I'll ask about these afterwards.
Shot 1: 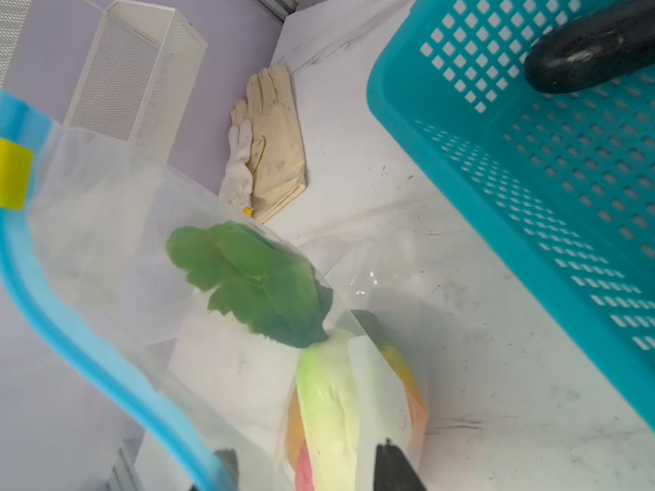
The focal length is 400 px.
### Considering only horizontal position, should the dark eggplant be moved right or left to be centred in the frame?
left

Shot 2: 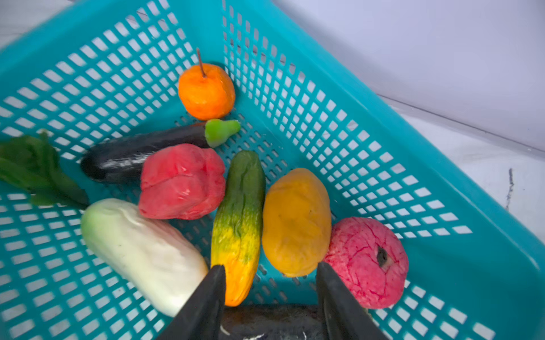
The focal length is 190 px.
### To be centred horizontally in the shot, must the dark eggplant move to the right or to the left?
right

